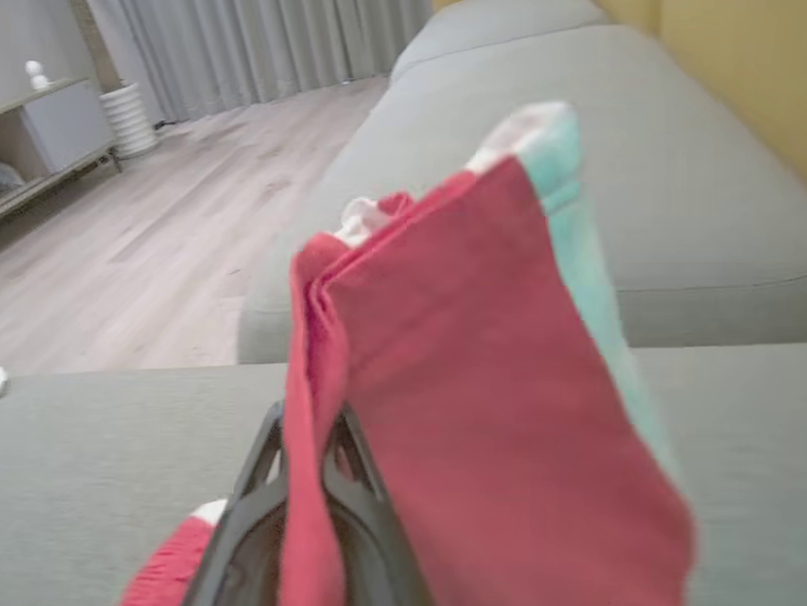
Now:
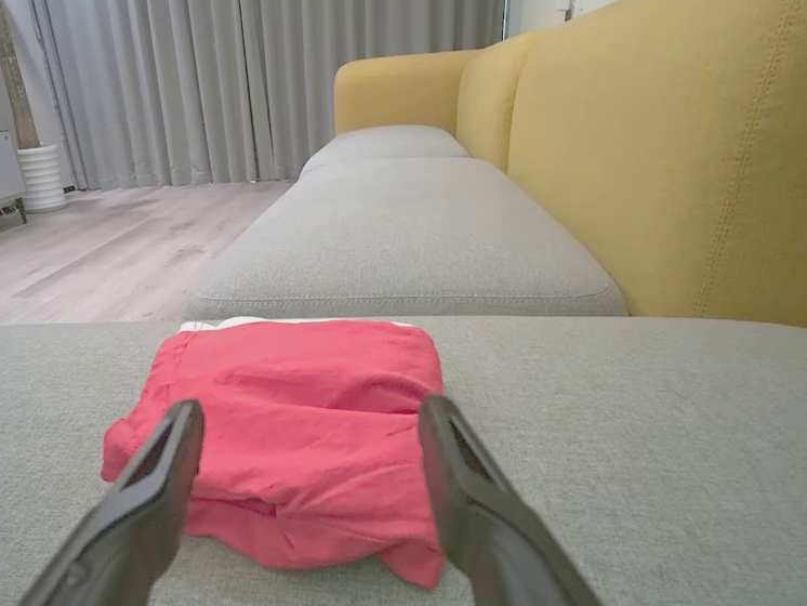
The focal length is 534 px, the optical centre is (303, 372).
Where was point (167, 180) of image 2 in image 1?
[254, 97]
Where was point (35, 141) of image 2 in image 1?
[117, 81]
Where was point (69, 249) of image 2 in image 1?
[160, 198]
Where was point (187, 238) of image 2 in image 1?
[275, 169]
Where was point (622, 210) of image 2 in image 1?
out of view
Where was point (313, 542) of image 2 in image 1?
out of view
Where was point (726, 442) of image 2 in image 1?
out of view
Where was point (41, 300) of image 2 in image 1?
[134, 264]
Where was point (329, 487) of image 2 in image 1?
out of view
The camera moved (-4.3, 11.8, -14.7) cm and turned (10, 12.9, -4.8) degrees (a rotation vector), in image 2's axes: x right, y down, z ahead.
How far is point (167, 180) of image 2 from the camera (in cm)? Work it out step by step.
In image 1: (254, 97)
Lens distortion: small
With the camera's turn undone = (254, 97) rotated by (-10, -12.9, 4.8) degrees = (155, 190)
Parallax in x = 155 - 167 = -12 px
Pixels from centre = 155 - 303 = -148 px
Depth = (focal length × move right - pixels from centre × move ahead) / parallax = (534 × (-4.3) - (-148) × (-14.7)) / (-12) = (-2296.2 - 2175.6) / (-12) = -4471.8 / (-12) = 372.7 cm
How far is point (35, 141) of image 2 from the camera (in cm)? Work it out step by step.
In image 1: (117, 81)
Lens distortion: small
With the camera's turn undone = (117, 81) rotated by (-10, -12.9, 4.8) degrees = (14, 151)
Parallax in x = 14 - 35 = -21 px
Pixels from centre = 14 - 303 = -289 px
Depth = (focal length × move right - pixels from centre × move ahead) / parallax = (534 × (-4.3) - (-289) × (-14.7)) / (-21) = (-2296.2 - 4248.3) / (-21) = -6544.5 / (-21) = 311.6 cm
